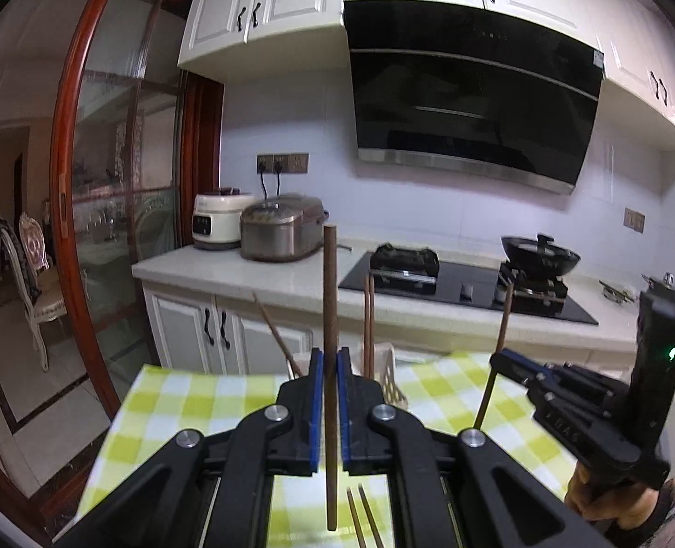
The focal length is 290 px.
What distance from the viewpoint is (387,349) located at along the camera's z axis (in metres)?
0.385

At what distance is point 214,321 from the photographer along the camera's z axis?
83.4 centimetres

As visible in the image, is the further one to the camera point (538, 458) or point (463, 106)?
point (463, 106)

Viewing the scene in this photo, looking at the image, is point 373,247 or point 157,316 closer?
point 157,316

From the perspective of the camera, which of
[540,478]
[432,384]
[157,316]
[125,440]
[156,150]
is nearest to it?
[540,478]

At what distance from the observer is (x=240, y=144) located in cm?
125.2

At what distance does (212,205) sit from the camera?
101.6 cm

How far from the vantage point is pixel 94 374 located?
0.783 m

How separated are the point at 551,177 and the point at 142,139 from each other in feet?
5.556

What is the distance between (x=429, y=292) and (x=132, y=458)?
759mm

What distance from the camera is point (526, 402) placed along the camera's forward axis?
44.9cm

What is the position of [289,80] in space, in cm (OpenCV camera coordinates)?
(-21.5, -90.2, 110.0)

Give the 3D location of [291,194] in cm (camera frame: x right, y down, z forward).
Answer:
(-17.2, -30.3, 105.6)

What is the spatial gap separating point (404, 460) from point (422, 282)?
0.799 metres

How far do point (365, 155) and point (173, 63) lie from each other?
1064mm

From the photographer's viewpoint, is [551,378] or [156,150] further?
[156,150]

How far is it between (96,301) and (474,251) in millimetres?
1561

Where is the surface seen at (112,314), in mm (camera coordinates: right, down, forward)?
(-942, 160, 926)

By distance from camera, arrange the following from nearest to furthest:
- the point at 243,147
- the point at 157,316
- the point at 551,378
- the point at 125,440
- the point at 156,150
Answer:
the point at 551,378 < the point at 125,440 < the point at 157,316 < the point at 156,150 < the point at 243,147

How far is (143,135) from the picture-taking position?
0.942m

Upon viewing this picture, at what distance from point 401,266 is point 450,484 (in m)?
0.822

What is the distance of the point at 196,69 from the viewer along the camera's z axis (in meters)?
0.922

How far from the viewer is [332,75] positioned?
104.9 centimetres
